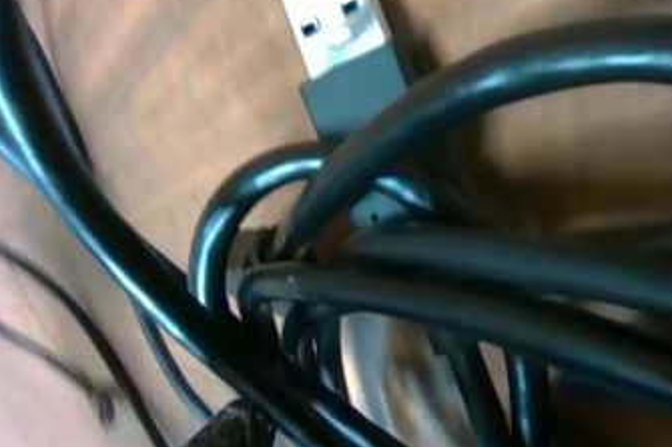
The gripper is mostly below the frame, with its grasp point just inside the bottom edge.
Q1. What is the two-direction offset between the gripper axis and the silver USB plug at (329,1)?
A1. The sideways and vertical offset from the gripper's axis to the silver USB plug at (329,1) is 1.0 centimetres left and 6.0 centimetres up.

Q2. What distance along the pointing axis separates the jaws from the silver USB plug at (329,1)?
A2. To be level with the silver USB plug at (329,1), the gripper must still advance 1.3 centimetres.

